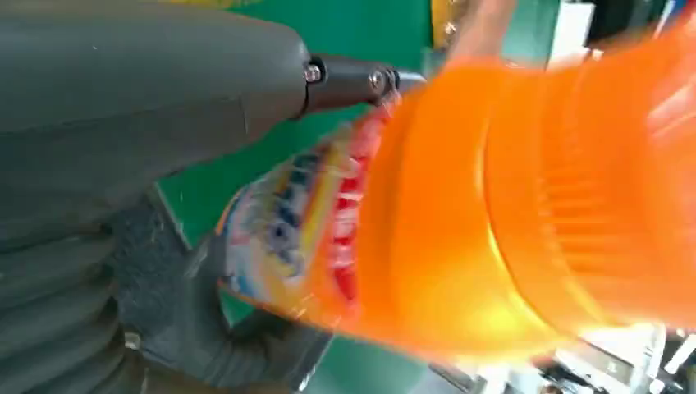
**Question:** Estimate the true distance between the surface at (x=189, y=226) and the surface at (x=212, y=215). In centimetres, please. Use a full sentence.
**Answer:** The 3D distance between the surface at (x=189, y=226) and the surface at (x=212, y=215) comes to 1.8 cm.

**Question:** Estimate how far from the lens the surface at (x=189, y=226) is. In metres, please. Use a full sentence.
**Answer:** Looking through the camera, the surface at (x=189, y=226) is about 0.258 m away.

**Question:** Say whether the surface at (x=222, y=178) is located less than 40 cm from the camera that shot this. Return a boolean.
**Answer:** true

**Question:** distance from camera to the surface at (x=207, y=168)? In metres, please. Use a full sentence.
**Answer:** In camera coordinates, the surface at (x=207, y=168) has a depth of 0.256 m.

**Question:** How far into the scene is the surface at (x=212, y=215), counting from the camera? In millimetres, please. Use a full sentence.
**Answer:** The distance from the camera to the surface at (x=212, y=215) is 268 mm.

